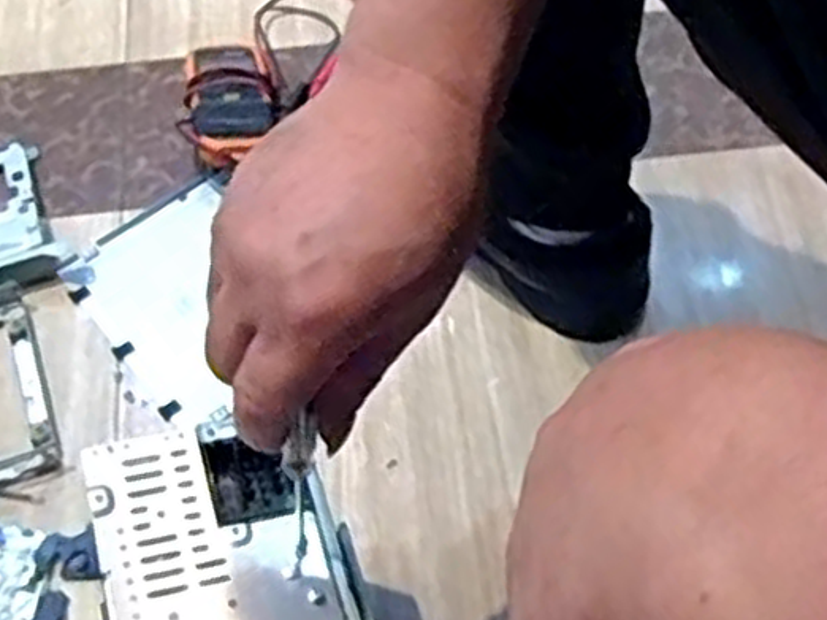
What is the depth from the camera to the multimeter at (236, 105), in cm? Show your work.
Opposite edges: (225, 45), (224, 166)
Real size across the view ≈ 9.3 cm
Size in the image = √((225 - 224)² + (166 - 45)²) = 121 px
Focal length ≈ 1070 px
Distance = focal length × real size / size in the image = 1070 × 9.3 / 121 = 82.2 cm
